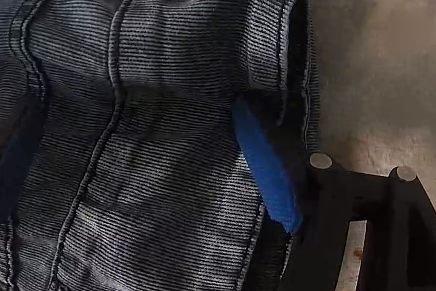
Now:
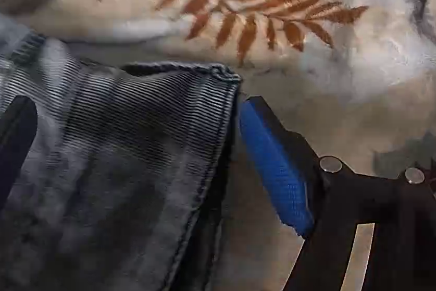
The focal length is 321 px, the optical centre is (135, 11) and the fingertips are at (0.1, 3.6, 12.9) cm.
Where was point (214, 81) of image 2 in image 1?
out of view
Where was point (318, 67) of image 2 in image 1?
out of view
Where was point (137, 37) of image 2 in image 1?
out of view
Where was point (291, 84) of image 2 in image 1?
out of view
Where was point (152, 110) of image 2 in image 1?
[199, 39]
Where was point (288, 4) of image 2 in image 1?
out of view
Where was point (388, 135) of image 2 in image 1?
out of view
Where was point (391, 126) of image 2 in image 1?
out of view
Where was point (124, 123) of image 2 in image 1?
[170, 59]
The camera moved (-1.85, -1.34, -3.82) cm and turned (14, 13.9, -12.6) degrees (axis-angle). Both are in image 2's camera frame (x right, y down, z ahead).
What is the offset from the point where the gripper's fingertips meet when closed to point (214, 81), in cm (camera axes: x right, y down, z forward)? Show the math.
Match in image 1: out of view, so can't triangulate
Depth by eye ≈ 13.8 cm
Right of the camera = (x − centre x) × depth ÷ focal length = (214 − 135) × 13.8 ÷ 321 = 3.4 cm
Down from the camera = (y − centre y) × depth ÷ focal length = (81 − 11) × 13.8 ÷ 321 = 3.0 cm
From the fingertips = (right, down, depth) − fingertips = (3.4, 3.0, 13.8) − (0.1, 3.6, 12.9) = (3.3, -0.6, 0.9) cm
Is that point where the fingertips would close? maybe
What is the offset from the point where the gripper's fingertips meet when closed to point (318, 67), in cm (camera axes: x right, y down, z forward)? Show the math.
Match in image 1: out of view, so can't triangulate
Depth by eye ≈ 16.2 cm
Right of the camera ≈ 10.6 cm
Down from the camera ≈ 3.2 cm
From the fingertips = (right, down, depth) − fingertips = (10.6, 3.2, 16.2) − (0.1, 3.6, 12.9) = (10.5, -0.4, 3.3) cm
Is that point where the fingertips would close? no
